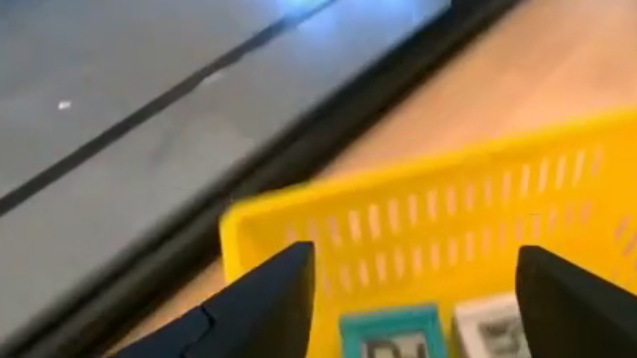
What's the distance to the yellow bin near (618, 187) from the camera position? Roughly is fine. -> Roughly 18cm.
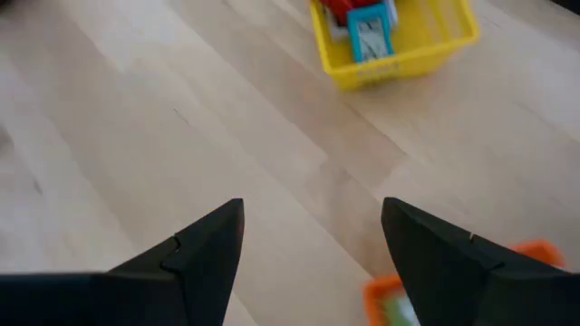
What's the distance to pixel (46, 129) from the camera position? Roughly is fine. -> Roughly 33cm.
